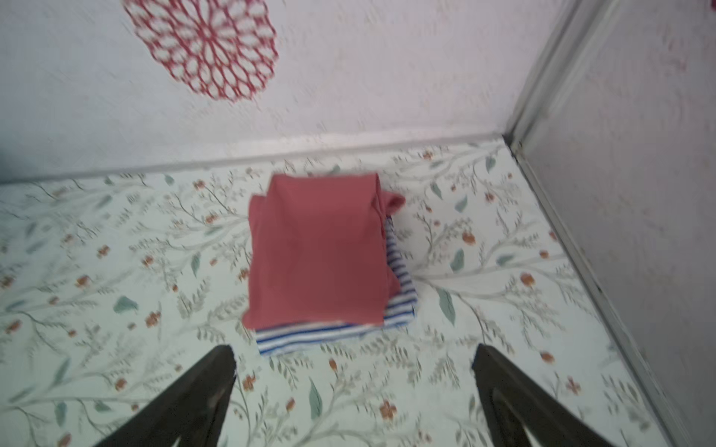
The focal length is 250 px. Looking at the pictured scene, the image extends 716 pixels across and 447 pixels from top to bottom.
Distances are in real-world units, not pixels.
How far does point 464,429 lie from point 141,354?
33.8 cm

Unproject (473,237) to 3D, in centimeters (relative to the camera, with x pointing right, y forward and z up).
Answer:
(15.1, 32.1, -2.4)

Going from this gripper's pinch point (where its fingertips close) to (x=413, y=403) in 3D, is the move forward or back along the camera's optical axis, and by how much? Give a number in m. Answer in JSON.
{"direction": "forward", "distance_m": 0.140}

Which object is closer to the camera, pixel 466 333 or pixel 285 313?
pixel 285 313

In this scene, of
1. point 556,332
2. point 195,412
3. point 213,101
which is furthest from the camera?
point 213,101

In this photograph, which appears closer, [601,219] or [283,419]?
[283,419]

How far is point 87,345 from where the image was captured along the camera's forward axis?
28.1cm

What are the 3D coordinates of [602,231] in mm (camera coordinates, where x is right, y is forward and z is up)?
(313, 317, -17)

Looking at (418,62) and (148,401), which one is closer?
(148,401)

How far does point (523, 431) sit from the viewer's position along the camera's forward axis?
0.254 feet

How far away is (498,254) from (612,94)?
21.9cm

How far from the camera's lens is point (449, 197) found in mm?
357

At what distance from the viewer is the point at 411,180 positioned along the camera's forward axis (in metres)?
0.378

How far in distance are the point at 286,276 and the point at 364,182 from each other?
5.10 inches

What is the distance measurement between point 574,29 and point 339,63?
29.8 centimetres

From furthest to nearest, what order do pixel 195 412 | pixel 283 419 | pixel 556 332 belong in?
pixel 556 332 > pixel 283 419 > pixel 195 412

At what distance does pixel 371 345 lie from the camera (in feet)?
0.869

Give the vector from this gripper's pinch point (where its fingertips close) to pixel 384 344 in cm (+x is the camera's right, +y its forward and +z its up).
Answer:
(3.1, 17.0, -7.5)

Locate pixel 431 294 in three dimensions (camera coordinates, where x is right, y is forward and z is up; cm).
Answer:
(8.7, 28.8, -8.3)

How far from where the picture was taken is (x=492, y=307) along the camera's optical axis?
0.900 feet

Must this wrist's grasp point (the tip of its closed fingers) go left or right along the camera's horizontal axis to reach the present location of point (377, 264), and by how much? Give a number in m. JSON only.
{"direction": "right", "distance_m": 0.023}

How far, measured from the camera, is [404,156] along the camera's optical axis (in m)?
0.405

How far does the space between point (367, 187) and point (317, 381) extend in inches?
7.76

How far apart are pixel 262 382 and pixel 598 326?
34.8 cm

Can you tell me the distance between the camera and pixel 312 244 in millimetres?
273

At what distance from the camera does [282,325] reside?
255mm

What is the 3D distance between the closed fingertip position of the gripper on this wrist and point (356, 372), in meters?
0.185
